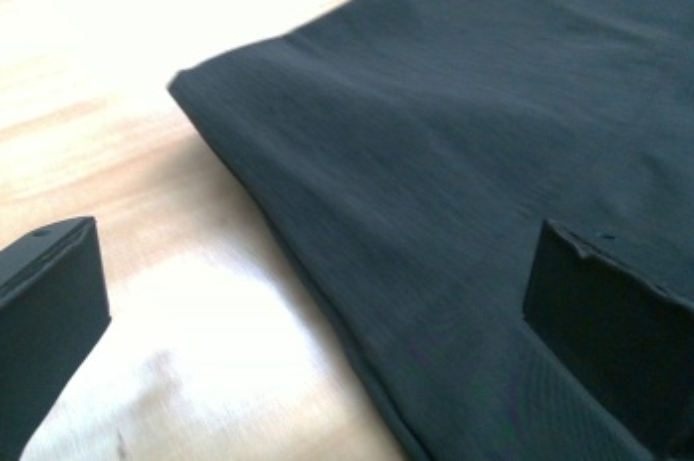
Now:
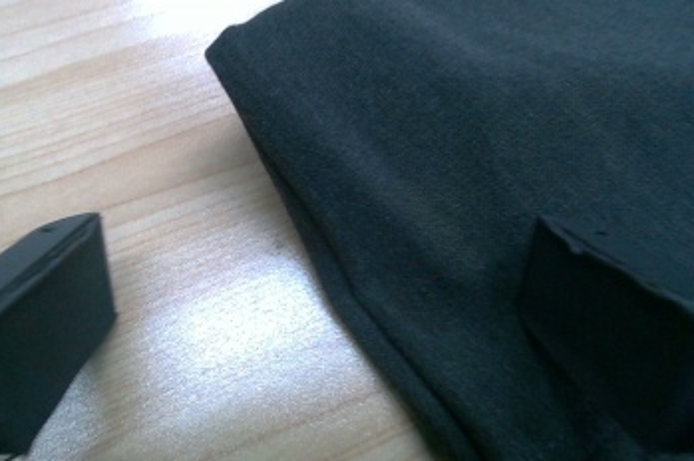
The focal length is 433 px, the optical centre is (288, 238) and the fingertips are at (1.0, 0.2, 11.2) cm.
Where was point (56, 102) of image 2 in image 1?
[64, 130]
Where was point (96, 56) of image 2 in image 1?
[90, 98]
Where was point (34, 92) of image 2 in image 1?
[47, 124]
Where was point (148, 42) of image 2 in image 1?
[126, 88]
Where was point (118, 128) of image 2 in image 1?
[110, 147]
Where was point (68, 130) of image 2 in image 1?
[74, 149]
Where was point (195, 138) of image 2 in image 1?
[164, 153]
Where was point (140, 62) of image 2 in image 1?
[122, 102]
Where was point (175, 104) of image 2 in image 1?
[149, 130]
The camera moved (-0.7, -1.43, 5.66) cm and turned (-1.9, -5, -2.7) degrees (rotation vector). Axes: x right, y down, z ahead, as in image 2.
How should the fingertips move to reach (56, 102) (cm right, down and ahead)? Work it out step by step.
Same point in image 1: (64, 130)
Lens distortion: small
With the camera's turn undone = (64, 130) rotated by (1.9, 5, 2.7) degrees = (114, 110)
Shift in x = 114 − 56 = 58 px
Pixels from centre = 114 − 288 = -174 px
Depth = (focal length × move right − pixels from centre × move ahead) / shift = (433 × (-0.7) − (-174) × 5.66) / 58 = (-303.1 − (-984.84)) / 58 = 681.74 / 58 = 11.8 cm
Right of the camera = (x − centre x) × depth / focal length = (56 − 288) × 11.8 / 433 = -6.3 cm
Down from the camera = (y − centre y) × depth / focal length = (102 − 238) × 11.8 / 433 = -3.7 cm
Offset = (right, down, depth) − fingertips = (-6.3, -3.7, 11.8) − (1.0, 0.2, 11.2) = (-7.3, -3.9, 0.6) cm
Between the fingers? no
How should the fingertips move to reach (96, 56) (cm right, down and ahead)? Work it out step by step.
Same point in image 1: (90, 98)
Lens distortion: small
With the camera's turn undone = (90, 98) rotated by (1.9, 5, 2.7) degrees = (139, 79)
Shift in x = 139 − 96 = 43 px
Pixels from centre = 139 − 288 = -149 px
Depth = (focal length × move right − pixels from centre × move ahead) / shift = (433 × (-0.7) − (-149) × 5.66) / 43 = (-303.1 − (-843.34)) / 43 = 540.24 / 43 = 12.6 cm
Right of the camera = (x − centre x) × depth / focal length = (96 − 288) × 12.6 / 433 = -5.6 cm
Down from the camera = (y − centre y) × depth / focal length = (56 − 238) × 12.6 / 433 = -5.3 cm
Offset = (right, down, depth) − fingertips = (-5.6, -5.3, 12.6) − (1.0, 0.2, 11.2) = (-6.6, -5.5, 1.4) cm
Between the fingers? no
